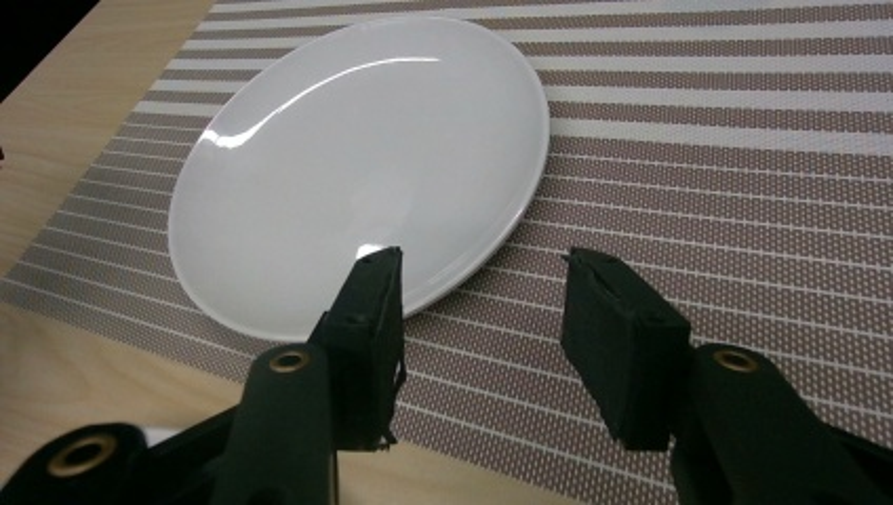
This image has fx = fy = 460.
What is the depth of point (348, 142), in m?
0.255
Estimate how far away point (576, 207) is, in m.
0.200
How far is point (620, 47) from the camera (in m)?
0.239
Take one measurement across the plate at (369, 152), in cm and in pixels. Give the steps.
True size ~ 19.3 cm
Edges: (187, 293), (529, 65)
Size in the image = sqrt((529 - 187)**2 + (293 - 65)**2) = 411 px
